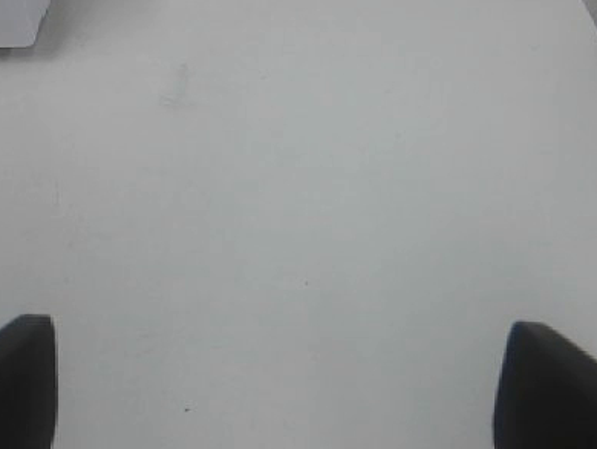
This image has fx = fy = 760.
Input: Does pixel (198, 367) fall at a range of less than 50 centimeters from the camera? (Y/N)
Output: Y
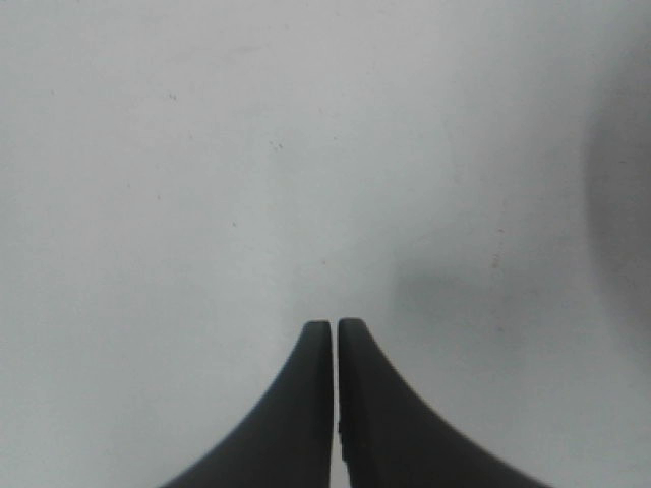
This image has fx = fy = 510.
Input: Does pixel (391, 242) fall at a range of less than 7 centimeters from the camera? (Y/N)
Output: N
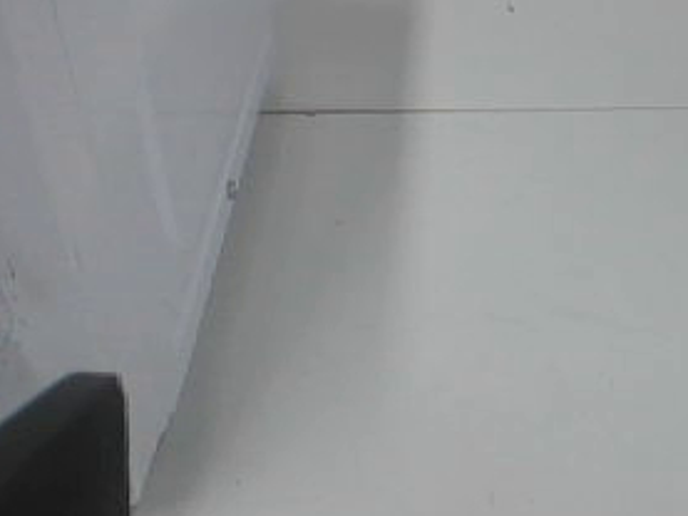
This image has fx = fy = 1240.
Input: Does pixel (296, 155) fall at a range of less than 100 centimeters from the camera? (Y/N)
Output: Y
